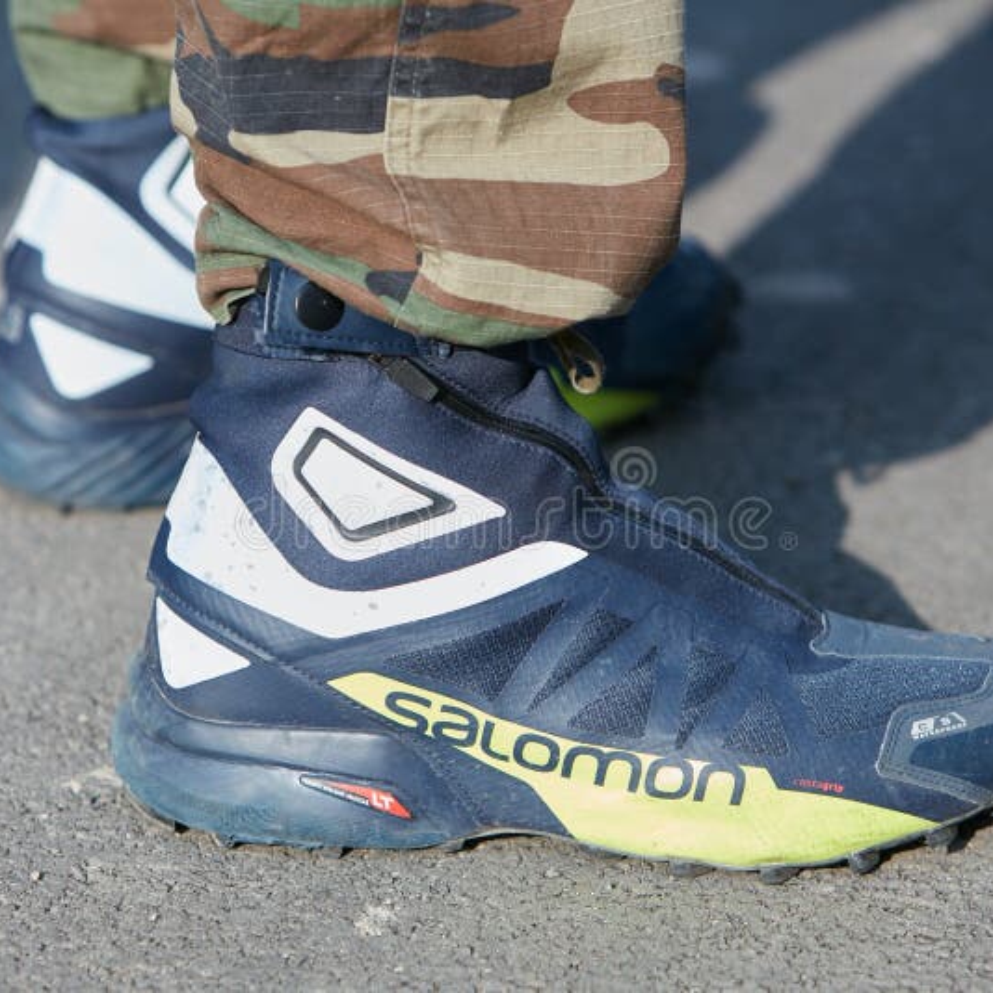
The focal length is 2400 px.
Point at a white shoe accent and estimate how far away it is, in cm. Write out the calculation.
Pixel: (304, 599)
Edge pixels: (170, 540), (579, 558)
Span in the image = sqrt((579 - 170)^2 + (558 - 540)^2) = 409 px
Real span: about 12.9 cm
Distance from the camera = focal length * real span / span in the image = 2400 * 12.9 / 409 = 75.7 cm
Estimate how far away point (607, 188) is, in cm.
72.5
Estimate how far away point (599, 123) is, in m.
0.72
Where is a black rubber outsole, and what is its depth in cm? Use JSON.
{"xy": [765, 874], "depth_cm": 75.8}
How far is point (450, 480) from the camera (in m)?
0.75
